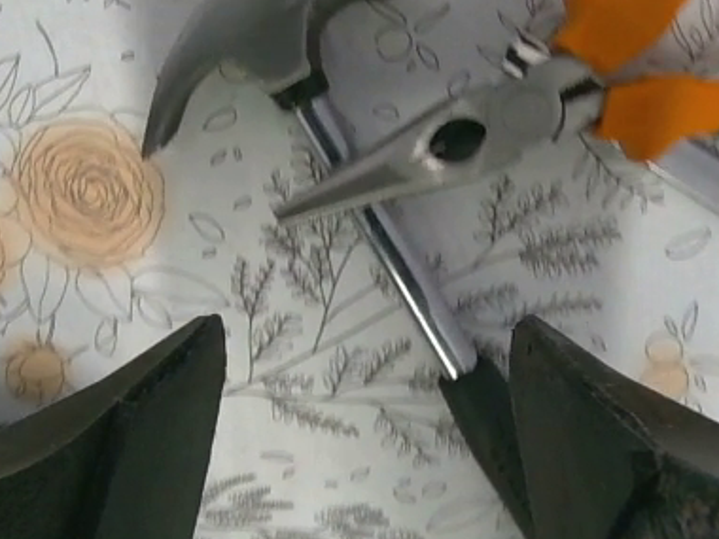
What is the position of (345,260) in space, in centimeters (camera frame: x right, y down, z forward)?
(-0.4, -0.3, 18.9)

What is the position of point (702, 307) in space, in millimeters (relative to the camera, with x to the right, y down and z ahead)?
(88, 10, 188)

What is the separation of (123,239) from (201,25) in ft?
0.196

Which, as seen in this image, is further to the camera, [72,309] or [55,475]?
[72,309]

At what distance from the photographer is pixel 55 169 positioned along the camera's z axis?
0.604 feet

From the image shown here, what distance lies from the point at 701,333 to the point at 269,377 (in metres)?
0.114

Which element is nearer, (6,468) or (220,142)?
(6,468)

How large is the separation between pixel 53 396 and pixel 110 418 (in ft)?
0.424

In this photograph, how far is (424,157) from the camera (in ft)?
0.520

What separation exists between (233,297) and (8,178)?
0.064 meters

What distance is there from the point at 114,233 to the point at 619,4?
5.14 inches

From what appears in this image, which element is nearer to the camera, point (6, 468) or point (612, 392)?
point (6, 468)

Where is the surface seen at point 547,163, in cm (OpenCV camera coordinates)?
(4.5, -2.6, 17.7)

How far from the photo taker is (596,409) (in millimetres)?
94

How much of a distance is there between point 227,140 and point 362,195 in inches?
1.53

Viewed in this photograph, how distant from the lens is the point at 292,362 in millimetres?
200

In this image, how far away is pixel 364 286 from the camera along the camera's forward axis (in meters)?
0.191

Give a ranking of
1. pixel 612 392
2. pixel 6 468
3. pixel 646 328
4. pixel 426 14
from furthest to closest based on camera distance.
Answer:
pixel 646 328
pixel 426 14
pixel 612 392
pixel 6 468

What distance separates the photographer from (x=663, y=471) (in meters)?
0.073

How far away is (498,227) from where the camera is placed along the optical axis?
18.3 centimetres

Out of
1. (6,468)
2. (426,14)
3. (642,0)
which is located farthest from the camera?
(426,14)

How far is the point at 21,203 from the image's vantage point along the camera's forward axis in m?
0.188

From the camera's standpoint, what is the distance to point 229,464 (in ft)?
0.699
